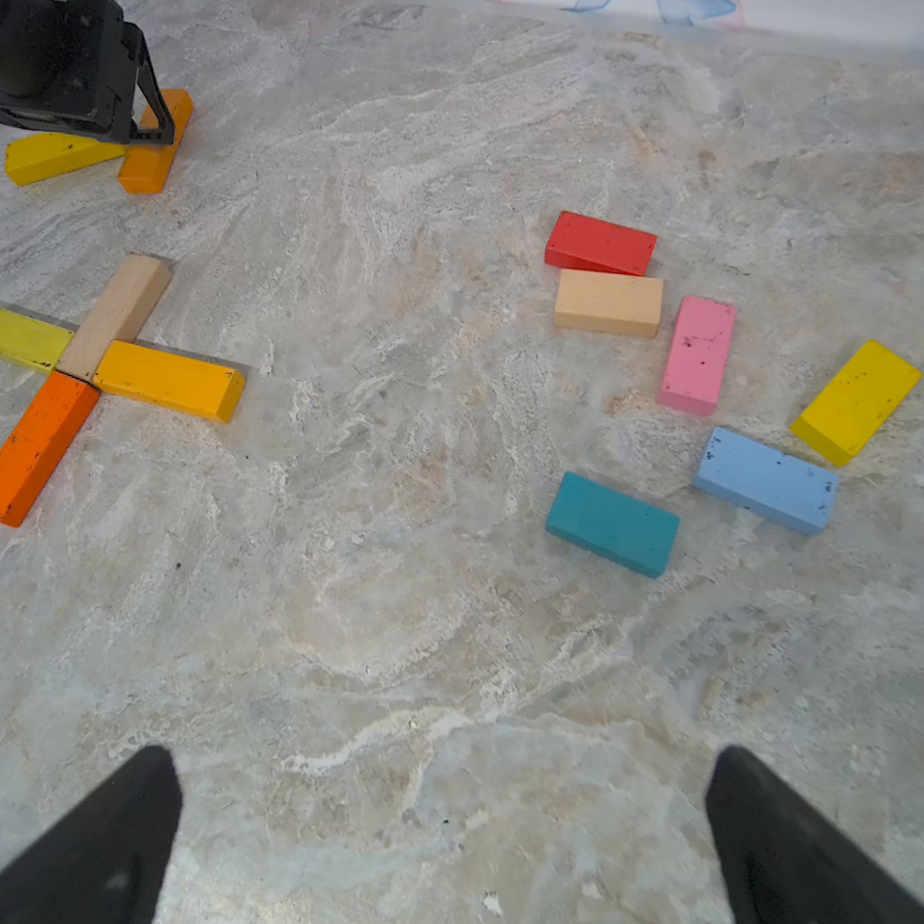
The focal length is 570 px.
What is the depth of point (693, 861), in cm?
24.2
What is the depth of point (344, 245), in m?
0.38
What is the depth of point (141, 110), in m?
0.40
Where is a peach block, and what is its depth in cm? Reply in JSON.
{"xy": [609, 302], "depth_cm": 33.1}
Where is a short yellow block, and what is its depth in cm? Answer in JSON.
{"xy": [857, 401], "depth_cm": 29.1}
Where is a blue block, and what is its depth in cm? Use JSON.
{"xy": [765, 479], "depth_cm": 28.4}
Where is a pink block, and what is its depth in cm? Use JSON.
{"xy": [697, 355], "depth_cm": 31.2}
